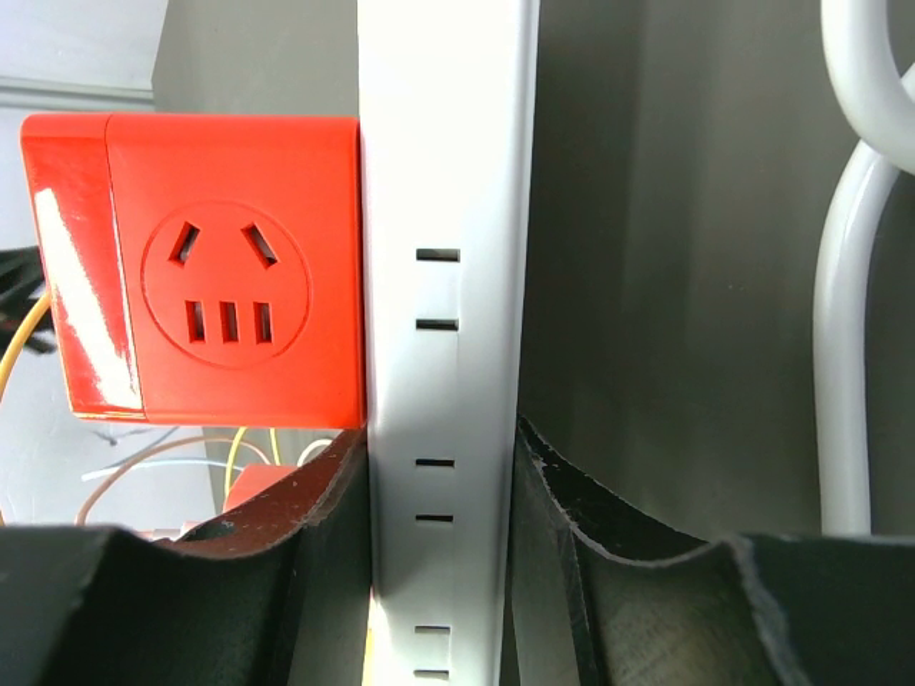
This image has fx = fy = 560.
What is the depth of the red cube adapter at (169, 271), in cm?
10.6
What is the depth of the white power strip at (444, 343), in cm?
10.8
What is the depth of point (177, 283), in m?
0.104
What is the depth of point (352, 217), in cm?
10.1
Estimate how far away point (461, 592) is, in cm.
12.3
